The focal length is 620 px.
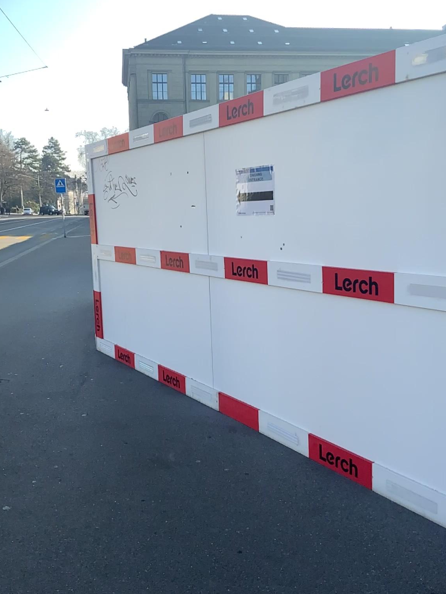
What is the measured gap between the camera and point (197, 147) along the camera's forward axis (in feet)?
14.4

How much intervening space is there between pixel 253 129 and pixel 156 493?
7.16ft

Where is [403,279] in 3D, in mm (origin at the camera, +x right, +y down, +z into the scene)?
(835, -82, 2911)

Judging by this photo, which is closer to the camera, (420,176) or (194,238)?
(420,176)

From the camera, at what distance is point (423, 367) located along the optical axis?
2.88 m

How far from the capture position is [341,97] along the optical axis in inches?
123

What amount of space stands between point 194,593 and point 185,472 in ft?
3.55

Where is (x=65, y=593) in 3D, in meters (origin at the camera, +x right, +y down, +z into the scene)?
(-0.62, 1.16, 2.44)

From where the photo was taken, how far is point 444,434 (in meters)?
2.83

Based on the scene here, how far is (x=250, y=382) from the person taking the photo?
4147mm

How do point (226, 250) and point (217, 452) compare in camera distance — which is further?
point (226, 250)

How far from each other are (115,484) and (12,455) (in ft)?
2.70

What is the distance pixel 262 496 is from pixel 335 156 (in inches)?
69.9

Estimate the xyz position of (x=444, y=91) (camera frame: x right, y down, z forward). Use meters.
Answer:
(0.93, -0.87, 2.63)

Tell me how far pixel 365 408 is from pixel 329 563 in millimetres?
884

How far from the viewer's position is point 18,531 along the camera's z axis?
293 cm

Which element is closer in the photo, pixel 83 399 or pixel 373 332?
pixel 373 332

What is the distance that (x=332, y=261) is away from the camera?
10.9 feet

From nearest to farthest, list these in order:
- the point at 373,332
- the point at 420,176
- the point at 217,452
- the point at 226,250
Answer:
the point at 420,176 < the point at 373,332 < the point at 217,452 < the point at 226,250

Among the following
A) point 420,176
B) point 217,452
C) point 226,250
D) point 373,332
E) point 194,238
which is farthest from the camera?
point 194,238

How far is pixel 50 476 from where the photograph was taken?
3499mm

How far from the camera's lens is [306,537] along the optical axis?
2.80 metres

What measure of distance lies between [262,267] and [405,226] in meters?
1.18
